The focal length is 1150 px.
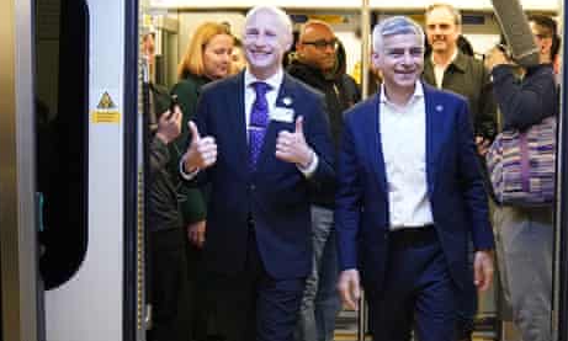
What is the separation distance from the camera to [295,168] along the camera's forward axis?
4245 mm

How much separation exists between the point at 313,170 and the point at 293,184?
13cm

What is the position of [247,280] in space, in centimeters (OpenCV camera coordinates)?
(-14, 41, 428)

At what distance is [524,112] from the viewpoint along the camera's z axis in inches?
188

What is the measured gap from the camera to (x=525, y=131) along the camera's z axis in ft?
16.0

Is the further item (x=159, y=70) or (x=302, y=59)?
(x=159, y=70)

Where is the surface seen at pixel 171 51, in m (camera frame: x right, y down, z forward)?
(-0.71, -0.76, 7.41)

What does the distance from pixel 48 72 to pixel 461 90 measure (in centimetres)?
274

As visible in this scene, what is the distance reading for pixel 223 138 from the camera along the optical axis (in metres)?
4.30

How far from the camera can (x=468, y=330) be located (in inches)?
265

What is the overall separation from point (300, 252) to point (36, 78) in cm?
114

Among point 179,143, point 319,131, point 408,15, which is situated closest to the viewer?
point 319,131

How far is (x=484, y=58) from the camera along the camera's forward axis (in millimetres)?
7039

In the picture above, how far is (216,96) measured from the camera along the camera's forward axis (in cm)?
435

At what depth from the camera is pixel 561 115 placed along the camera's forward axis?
4.08m

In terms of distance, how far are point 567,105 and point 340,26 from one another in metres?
3.35

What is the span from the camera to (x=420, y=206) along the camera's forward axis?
4.19 meters

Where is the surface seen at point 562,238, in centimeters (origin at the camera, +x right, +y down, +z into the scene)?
(100, 24, 405)

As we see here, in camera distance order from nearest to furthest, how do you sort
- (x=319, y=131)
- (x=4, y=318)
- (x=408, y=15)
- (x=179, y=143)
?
(x=4, y=318) → (x=319, y=131) → (x=179, y=143) → (x=408, y=15)

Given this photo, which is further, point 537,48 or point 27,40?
point 537,48

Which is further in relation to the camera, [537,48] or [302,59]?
[302,59]

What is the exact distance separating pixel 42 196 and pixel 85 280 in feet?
1.11

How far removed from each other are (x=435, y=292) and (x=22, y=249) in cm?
148
